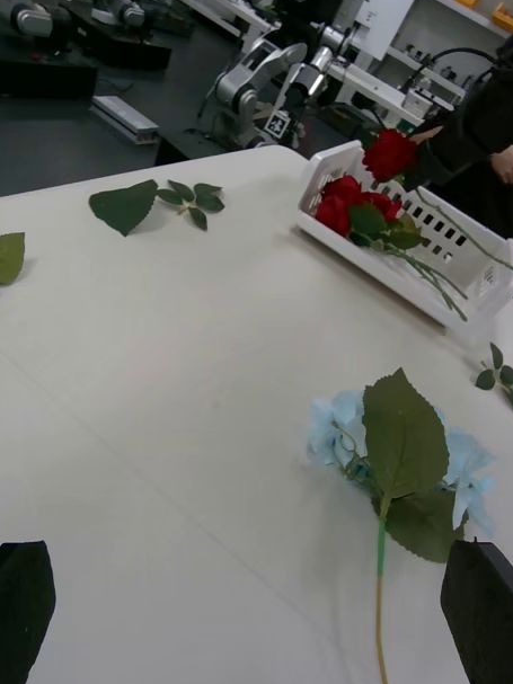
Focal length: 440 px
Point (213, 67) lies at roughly 452.0 centimeters from the camera.
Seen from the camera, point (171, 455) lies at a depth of 35.6 centimeters.
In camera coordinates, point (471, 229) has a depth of 84.1 centimeters.
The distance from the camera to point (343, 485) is 40.8 centimeters.
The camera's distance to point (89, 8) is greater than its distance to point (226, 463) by 296.8 centimeters.
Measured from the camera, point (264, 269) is 61.5 centimeters away.
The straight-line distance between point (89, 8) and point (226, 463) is 420.7 centimeters.
